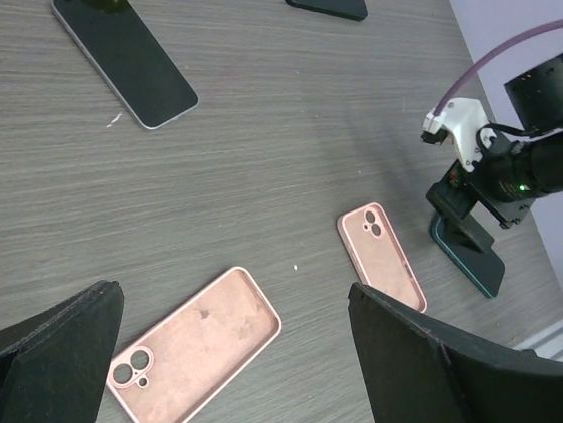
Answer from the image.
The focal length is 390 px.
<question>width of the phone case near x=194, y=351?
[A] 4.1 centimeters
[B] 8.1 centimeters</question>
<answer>B</answer>
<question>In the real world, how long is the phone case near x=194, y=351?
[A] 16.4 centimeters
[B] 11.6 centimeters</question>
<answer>A</answer>
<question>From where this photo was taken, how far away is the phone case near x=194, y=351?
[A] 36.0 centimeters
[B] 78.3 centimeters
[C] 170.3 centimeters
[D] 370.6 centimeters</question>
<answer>A</answer>
